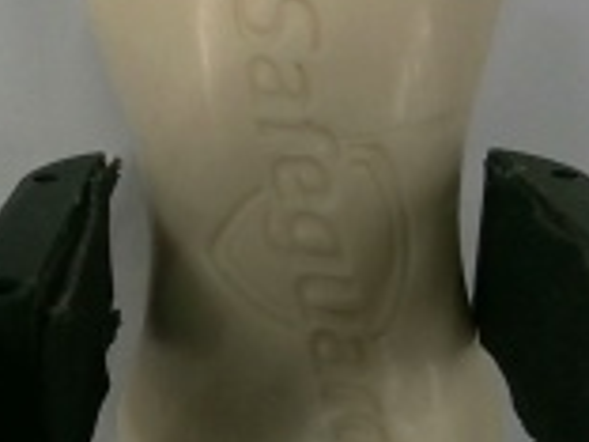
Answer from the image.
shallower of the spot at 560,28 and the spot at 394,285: the spot at 394,285
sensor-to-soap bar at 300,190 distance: 8.5 centimeters
